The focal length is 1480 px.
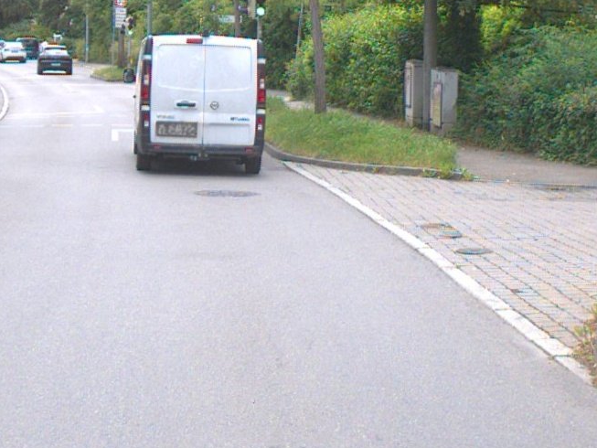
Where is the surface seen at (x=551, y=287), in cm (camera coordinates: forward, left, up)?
(1075, -182, -43)

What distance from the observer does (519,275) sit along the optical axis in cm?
1139

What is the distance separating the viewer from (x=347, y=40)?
41.1 meters

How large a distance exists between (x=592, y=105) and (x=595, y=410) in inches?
673

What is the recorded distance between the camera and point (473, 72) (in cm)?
3303

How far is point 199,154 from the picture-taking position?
20.5 metres

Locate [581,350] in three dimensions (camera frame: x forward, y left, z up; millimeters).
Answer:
(8386, -1578, -667)

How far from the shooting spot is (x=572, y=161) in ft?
77.5

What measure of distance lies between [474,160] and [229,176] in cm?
507

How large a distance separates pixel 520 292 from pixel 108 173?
1076 cm

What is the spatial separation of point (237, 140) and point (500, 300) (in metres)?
10.9

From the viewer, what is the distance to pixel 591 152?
23811 millimetres

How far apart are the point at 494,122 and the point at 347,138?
19.4 ft

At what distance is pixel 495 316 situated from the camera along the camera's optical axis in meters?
9.62

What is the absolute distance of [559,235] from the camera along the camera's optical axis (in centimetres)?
1412

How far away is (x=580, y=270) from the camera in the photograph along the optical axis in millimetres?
11561

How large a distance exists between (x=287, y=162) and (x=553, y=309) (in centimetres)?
1424

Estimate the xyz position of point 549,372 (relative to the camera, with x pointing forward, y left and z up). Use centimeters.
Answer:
(784, -131, -73)
